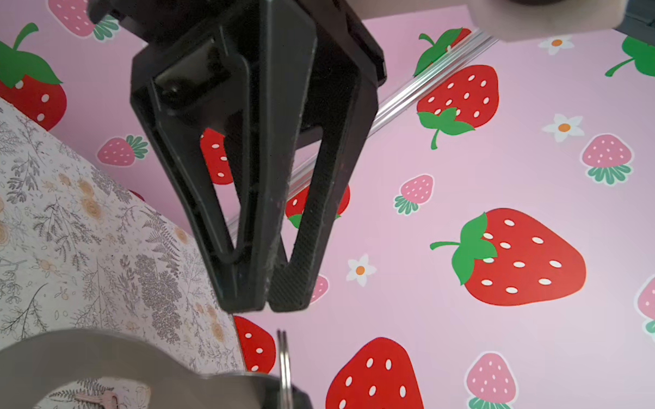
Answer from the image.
1. which is deeper the point at (470, 53) or the point at (374, 246)
Format: JSON
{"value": "point at (470, 53)"}
2. Please report the distance between the lens and the point at (484, 194). Measure in millimetres. Format: JSON
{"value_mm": 732}
3. Depth reading at the point at (213, 324) (millimetres)? Format: JSON
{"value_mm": 673}
4. Is the point at (79, 317) more remote from the camera than the point at (577, 157)? Format: JSON
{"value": false}
